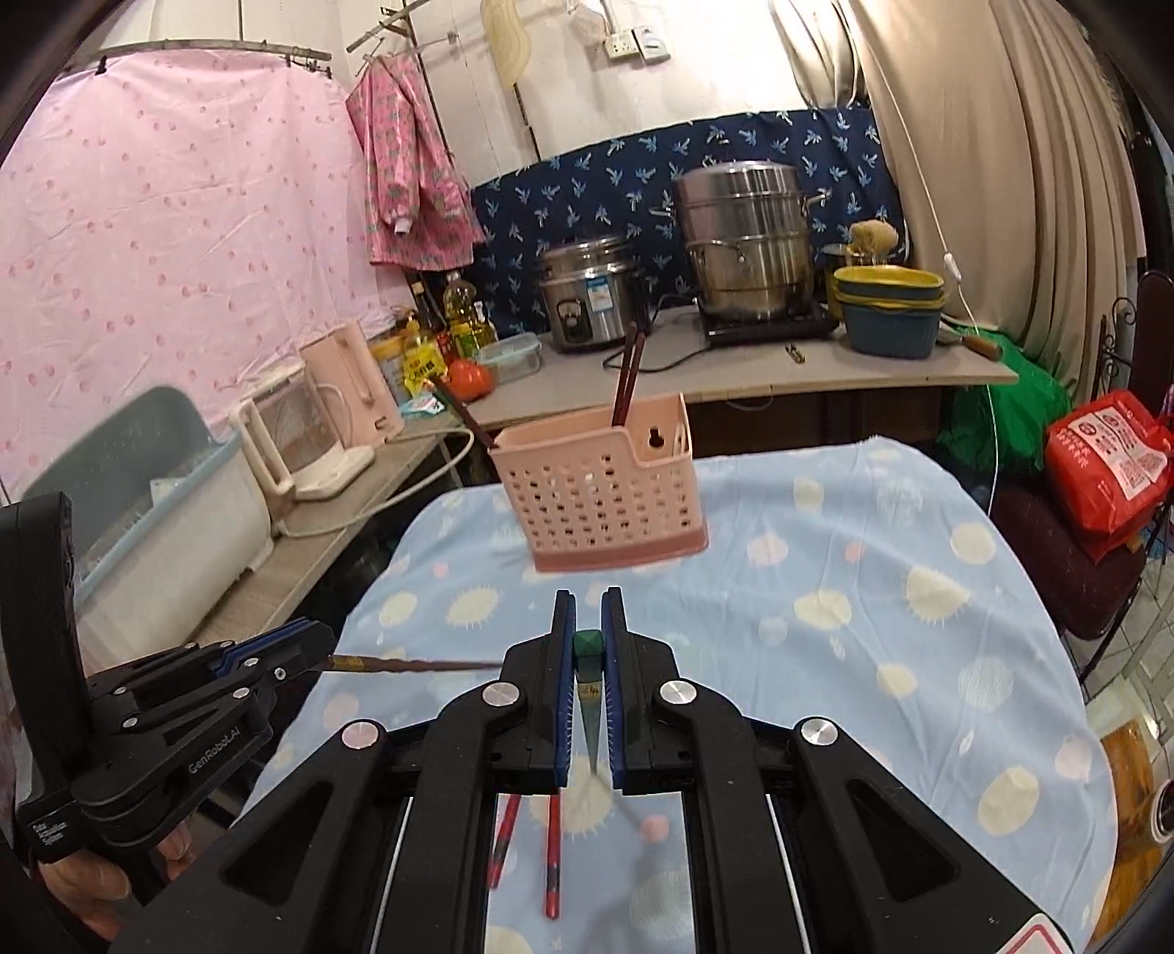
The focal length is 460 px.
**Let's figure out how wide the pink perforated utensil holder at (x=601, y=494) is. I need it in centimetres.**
18.1

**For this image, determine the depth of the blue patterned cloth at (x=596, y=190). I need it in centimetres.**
102.9

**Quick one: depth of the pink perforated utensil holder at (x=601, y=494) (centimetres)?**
42.1

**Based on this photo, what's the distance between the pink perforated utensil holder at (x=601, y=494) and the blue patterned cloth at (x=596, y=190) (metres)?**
1.017

